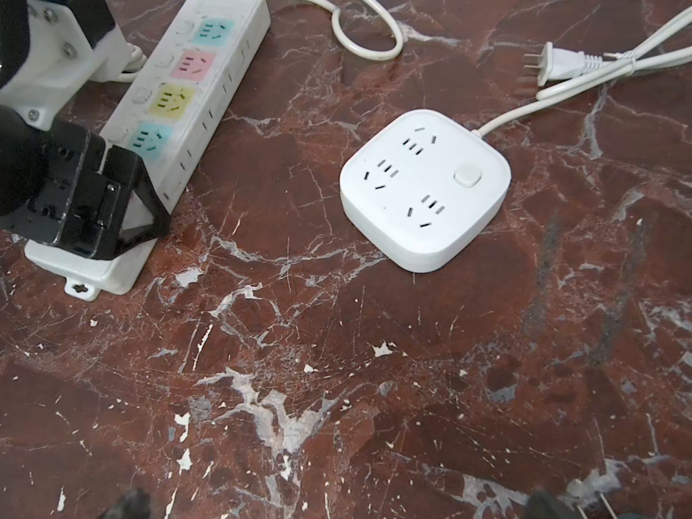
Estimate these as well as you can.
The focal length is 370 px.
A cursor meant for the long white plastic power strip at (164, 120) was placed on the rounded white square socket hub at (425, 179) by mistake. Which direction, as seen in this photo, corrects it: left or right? Left.
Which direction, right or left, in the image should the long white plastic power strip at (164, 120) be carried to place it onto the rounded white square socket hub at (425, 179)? Right.
